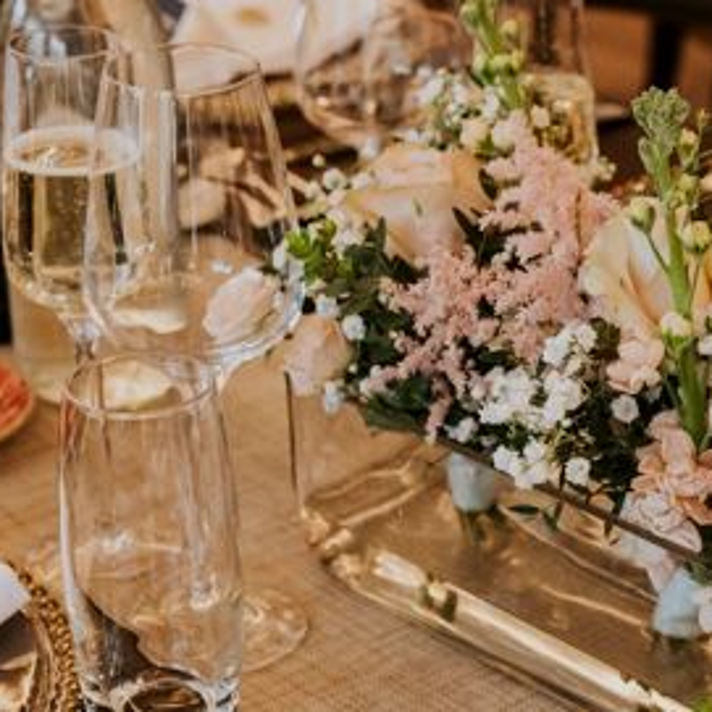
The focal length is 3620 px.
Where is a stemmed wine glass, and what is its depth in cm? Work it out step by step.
Location: (195, 237)
Endpoints: (169, 48), (253, 668)
Size in pixels = √((253 − 169)² + (668 − 48)²) = 626 px
True size ≈ 23.4 cm
Depth = focal length × true size / size in pixels = 3620 × 23.4 / 626 = 135.3 cm
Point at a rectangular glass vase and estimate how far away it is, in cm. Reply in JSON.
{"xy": [655, 681], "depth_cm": 132.9}
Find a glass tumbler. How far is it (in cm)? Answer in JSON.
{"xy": [151, 563], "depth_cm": 127.2}
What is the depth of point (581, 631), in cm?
135.7
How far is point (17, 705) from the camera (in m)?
1.310
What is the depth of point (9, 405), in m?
1.552
